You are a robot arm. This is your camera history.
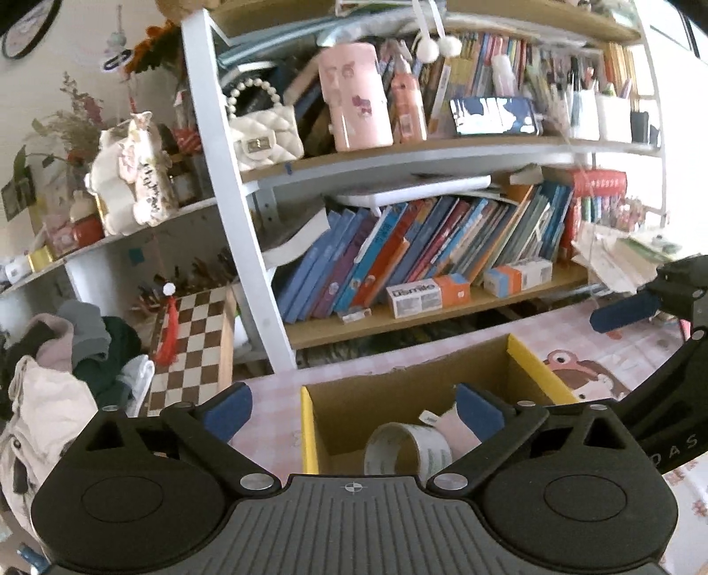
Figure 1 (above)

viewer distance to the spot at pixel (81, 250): 47.8 cm
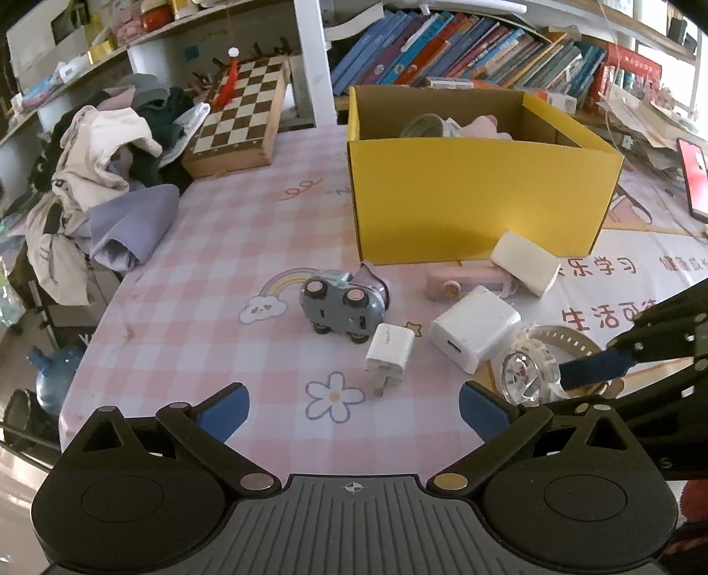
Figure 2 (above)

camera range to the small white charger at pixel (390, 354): 20.0 cm
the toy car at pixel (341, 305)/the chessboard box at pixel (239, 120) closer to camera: the toy car
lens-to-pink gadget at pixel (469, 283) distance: 24.2 cm
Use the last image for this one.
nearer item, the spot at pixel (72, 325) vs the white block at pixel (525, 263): the white block at pixel (525, 263)
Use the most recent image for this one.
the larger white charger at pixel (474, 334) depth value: 20.4 cm
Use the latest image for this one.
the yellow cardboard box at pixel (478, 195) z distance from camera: 23.2 cm
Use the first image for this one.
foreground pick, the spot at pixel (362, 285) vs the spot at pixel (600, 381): the spot at pixel (600, 381)
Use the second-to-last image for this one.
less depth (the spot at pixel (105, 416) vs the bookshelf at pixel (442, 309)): the spot at pixel (105, 416)
